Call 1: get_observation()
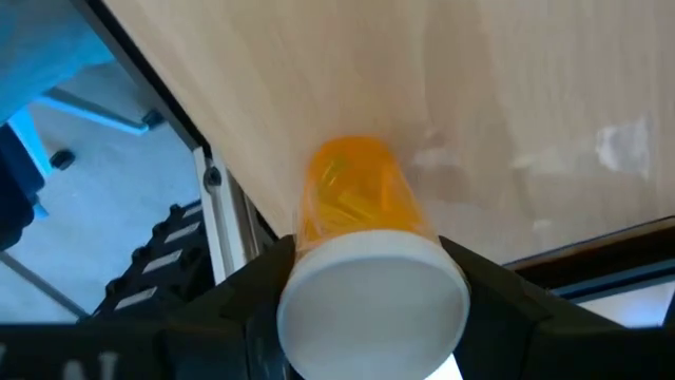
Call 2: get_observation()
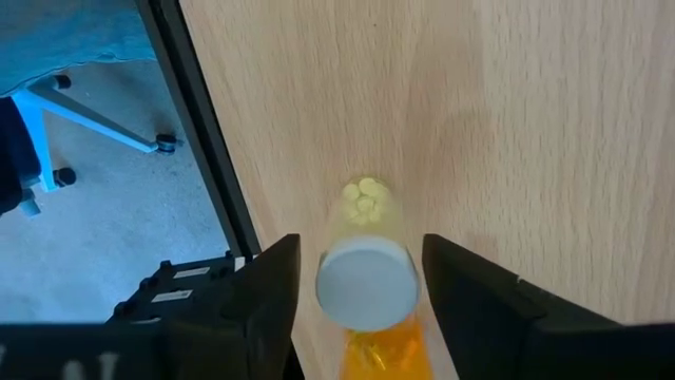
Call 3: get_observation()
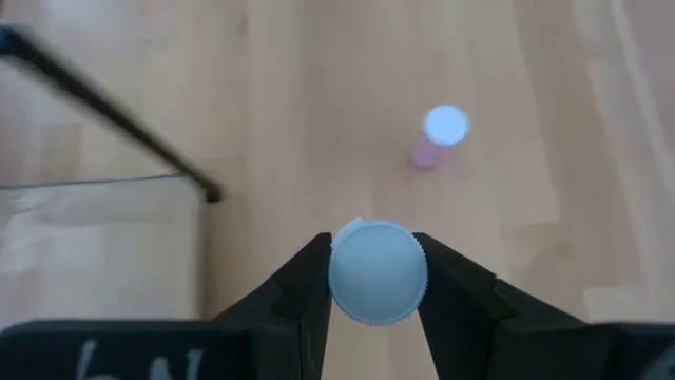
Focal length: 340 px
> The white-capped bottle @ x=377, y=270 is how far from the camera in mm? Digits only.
87
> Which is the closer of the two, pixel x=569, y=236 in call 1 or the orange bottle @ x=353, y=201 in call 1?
orange bottle @ x=353, y=201 in call 1
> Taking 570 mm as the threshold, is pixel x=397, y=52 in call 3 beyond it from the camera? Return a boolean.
False
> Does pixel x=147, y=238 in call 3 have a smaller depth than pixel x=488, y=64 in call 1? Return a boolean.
False
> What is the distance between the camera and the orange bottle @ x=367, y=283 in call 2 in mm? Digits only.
83
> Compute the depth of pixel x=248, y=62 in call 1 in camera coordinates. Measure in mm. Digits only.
111
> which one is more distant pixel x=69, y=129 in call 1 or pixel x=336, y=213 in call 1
pixel x=69, y=129 in call 1
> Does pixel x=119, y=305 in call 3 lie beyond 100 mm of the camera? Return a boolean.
True
